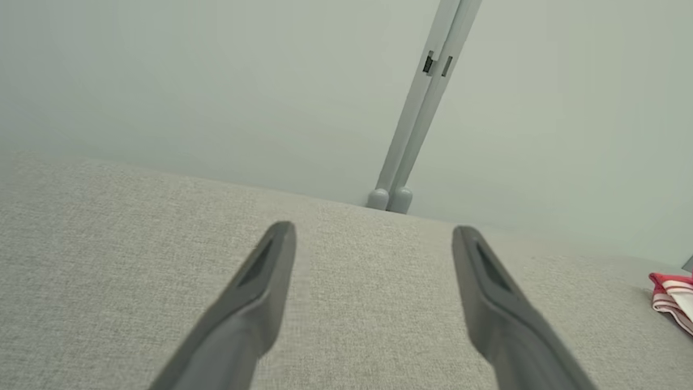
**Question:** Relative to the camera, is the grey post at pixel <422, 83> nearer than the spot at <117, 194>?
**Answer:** no

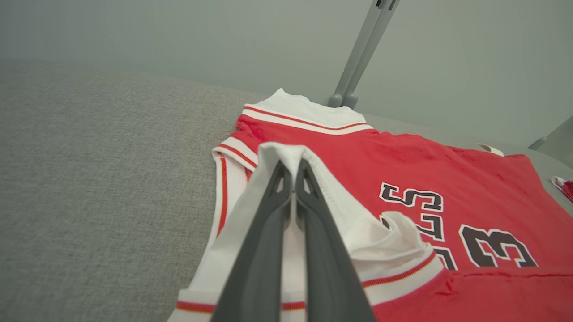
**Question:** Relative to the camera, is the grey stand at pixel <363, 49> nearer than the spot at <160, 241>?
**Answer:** no

